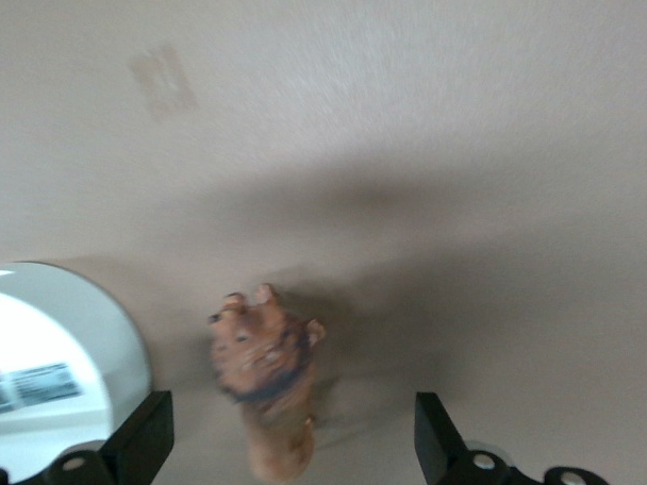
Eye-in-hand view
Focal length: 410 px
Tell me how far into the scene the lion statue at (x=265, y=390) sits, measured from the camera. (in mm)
Around 135 millimeters
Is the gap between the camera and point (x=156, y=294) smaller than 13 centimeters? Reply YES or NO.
NO
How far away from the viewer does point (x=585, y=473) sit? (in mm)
Around 96 millimeters
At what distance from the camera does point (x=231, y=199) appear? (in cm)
Around 19.1 centimeters
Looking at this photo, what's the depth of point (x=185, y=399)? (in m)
Around 0.220 meters
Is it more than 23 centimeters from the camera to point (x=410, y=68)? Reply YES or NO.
NO
